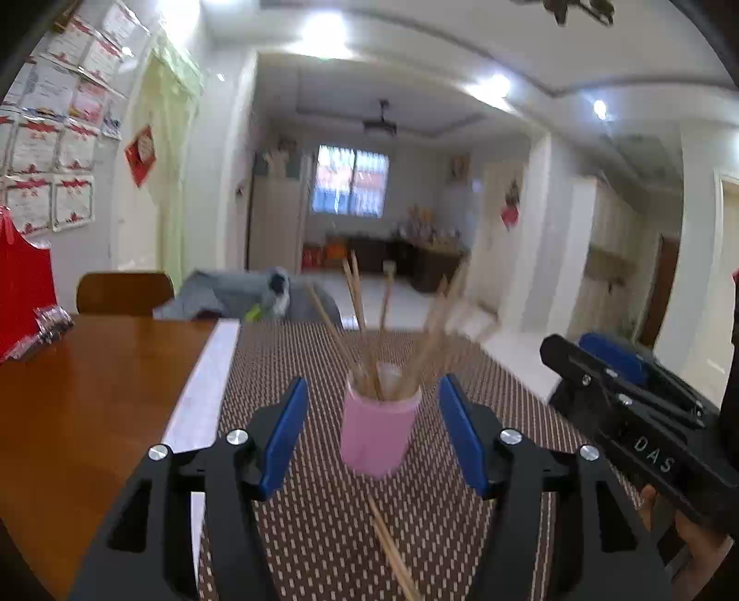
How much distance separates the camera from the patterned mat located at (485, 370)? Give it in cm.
57 centimeters

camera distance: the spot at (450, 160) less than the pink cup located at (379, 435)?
nope

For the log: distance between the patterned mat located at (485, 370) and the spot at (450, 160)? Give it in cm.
470 centimeters

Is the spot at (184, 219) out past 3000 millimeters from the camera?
nope

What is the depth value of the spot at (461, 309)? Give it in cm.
331 centimeters

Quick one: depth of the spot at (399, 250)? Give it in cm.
466 centimeters

